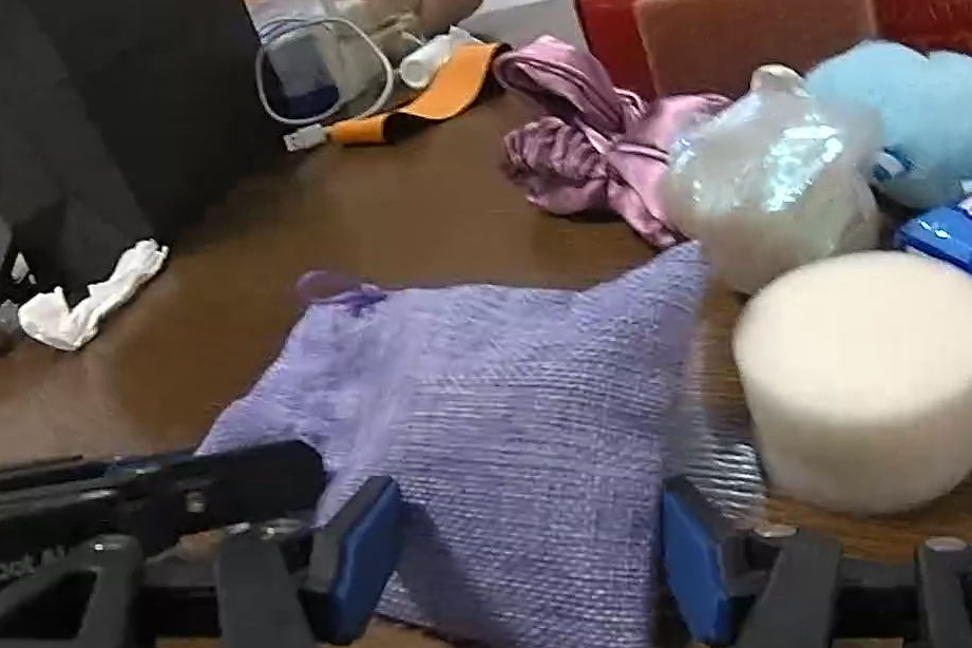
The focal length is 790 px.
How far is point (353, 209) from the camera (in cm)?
41.2
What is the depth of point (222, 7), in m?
0.571
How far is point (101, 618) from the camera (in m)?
0.068
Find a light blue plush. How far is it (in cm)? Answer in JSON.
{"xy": [949, 111], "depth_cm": 22.0}
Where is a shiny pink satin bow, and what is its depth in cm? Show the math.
Pixel: (597, 150)
Edge pixels: (564, 215), (611, 82)
Size in pixels = sqrt((611 - 564)^2 + (215 - 82)^2) = 141 px
Physical size ≈ 5.6 cm
Depth = focal length * physical size / size in pixels = 790 * 5.6 / 141 = 31.4 cm
